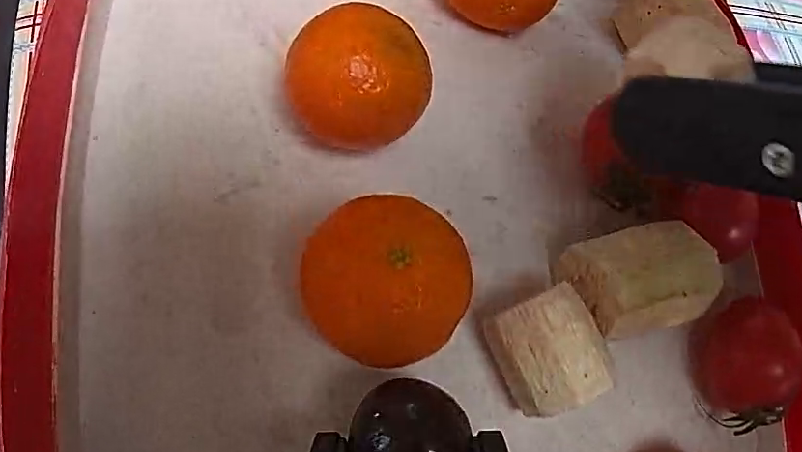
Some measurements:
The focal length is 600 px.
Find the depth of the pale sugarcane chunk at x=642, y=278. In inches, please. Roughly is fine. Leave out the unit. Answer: 5
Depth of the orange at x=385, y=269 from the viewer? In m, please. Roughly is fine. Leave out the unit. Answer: 0.11
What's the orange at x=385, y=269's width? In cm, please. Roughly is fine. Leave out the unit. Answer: 3
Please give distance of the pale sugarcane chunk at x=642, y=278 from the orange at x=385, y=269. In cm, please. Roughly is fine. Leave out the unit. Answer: 6
